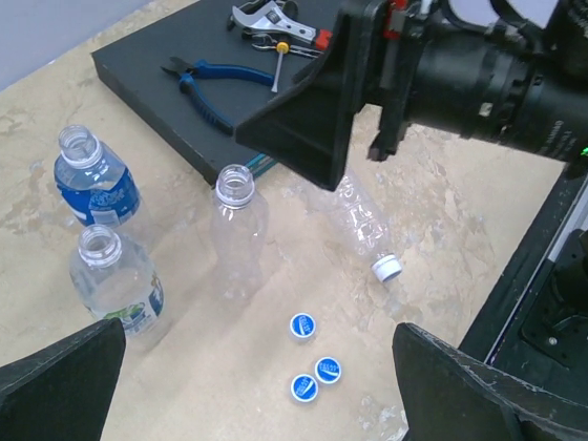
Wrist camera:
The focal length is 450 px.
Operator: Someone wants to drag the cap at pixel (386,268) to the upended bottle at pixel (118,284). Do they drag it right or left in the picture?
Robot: left
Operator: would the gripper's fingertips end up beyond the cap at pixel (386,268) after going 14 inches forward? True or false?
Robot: true
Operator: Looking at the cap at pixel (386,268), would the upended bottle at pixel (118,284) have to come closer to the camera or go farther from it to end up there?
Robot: farther
